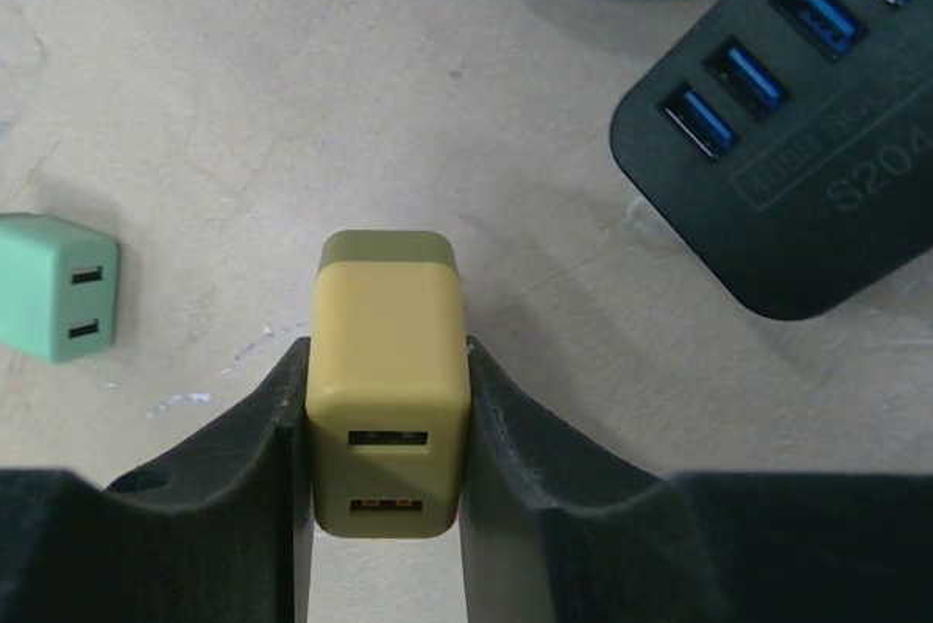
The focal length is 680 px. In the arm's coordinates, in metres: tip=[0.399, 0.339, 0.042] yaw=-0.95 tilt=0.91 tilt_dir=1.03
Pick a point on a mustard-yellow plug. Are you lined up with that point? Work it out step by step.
Mustard-yellow plug: pixel (386, 378)
Going straight down, the gripper lands at: (440, 331)
Error right in the picture ~ 0.017 m (measured in the arm's xy plane; from this camera angle, the point appears left of the landing spot)
Error up in the picture ~ 0.003 m
Picture right, in the arm's axes = (cos(yaw), sin(yaw)) = (cos(-0.95), sin(-0.95)) = (0.582, -0.813)
Picture up, in the arm's axes = (-sin(yaw), cos(yaw)) = (0.813, 0.582)
Move = error right * picture right + error up * picture up = 0.017 * (0.582, -0.813) + 0.003 * (0.813, 0.582) = (0.012, -0.012) m
Goal = tip + move = (0.399, 0.339) + (0.012, -0.012) = (0.411, 0.327) m
Distance to move = sqrt(0.012**2 + (-0.012)**2) = 0.017 m
Lined up (within 0.02 m)? 0.017 < 0.02, so yes
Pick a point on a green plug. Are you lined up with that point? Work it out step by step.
Green plug: pixel (39, 284)
Going straight down, the gripper lands at: (440, 331)
Error right in the picture ~ -0.123 m
Error up in the picture ~ 0.009 m
Picture right, in the arm's axes = (cos(yaw), sin(yaw)) = (cos(-0.95), sin(-0.95)) = (0.582, -0.813)
Picture up, in the arm's axes = (-sin(yaw), cos(yaw)) = (0.813, 0.582)
Move = error right * picture right + error up * picture up = -0.123 * (0.582, -0.813) + 0.009 * (0.813, 0.582) = (-0.064, 0.105) m
Goal = tip + move = (0.399, 0.339) + (-0.064, 0.105) = (0.335, 0.444) m
Distance to move = sqrt((-0.064)**2 + 0.105**2) = 0.123 m
Lined up (within 0.02 m)? 0.123 >= 0.02, so no
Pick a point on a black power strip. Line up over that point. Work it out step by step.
Black power strip: pixel (846, 128)
Going straight down, the gripper lands at: (440, 331)
Error right in the picture ~ 0.082 m
Error up in the picture ~ 0.042 m
Picture right, in the arm's axes = (cos(yaw), sin(yaw)) = (cos(-0.95), sin(-0.95)) = (0.582, -0.813)
Picture up, in the arm's axes = (-sin(yaw), cos(yaw)) = (0.813, 0.582)
Move = error right * picture right + error up * picture up = 0.082 * (0.582, -0.813) + 0.042 * (0.813, 0.582) = (0.082, -0.042) m
Goal = tip + move = (0.399, 0.339) + (0.082, -0.042) = (0.481, 0.297) m
Distance to move = sqrt(0.082**2 + (-0.042)**2) = 0.092 m
Lined up already (within 0.02 m)? 0.092 >= 0.02, so no
